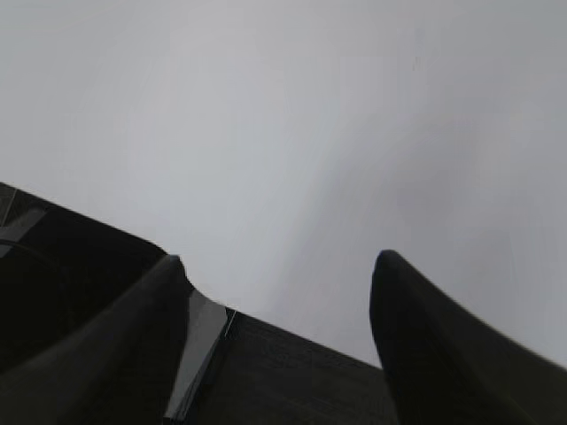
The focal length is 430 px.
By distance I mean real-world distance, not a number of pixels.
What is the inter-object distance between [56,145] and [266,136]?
0.145m

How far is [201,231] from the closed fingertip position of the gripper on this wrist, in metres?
0.199

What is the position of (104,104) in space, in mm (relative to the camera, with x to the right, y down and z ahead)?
(-123, -62, 298)

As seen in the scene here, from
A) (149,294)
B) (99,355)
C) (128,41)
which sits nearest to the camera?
(99,355)

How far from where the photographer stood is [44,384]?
0.065 m

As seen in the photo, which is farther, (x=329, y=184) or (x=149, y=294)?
(x=329, y=184)

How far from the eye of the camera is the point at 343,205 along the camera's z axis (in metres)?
0.309

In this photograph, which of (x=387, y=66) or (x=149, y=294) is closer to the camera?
(x=149, y=294)

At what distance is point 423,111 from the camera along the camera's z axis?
30.0 centimetres

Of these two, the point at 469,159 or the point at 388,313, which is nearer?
the point at 388,313

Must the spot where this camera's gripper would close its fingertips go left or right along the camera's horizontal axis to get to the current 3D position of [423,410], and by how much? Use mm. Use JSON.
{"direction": "right", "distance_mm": 28}

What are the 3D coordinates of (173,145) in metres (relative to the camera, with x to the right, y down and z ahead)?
(-0.078, -0.035, 0.302)

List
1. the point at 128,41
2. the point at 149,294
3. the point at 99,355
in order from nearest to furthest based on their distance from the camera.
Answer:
the point at 99,355, the point at 149,294, the point at 128,41

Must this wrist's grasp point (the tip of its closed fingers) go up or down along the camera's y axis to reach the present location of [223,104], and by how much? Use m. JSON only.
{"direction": "up", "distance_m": 0.089}

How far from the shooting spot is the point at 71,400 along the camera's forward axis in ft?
0.199

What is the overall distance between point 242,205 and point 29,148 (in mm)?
151

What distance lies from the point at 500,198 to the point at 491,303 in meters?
0.077

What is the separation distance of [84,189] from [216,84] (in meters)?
0.118

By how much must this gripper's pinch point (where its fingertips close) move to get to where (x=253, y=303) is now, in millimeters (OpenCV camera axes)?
(-22, 53, 197)

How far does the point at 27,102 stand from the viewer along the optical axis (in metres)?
0.298

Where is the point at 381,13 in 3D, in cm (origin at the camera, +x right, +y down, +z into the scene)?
(6.4, -12.2, 29.2)

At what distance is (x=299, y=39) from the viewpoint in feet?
0.962

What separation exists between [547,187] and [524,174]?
1.8 centimetres

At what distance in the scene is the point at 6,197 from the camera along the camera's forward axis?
922mm

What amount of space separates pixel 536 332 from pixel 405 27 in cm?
24.0

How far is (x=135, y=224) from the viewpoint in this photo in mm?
310

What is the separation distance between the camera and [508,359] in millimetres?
71
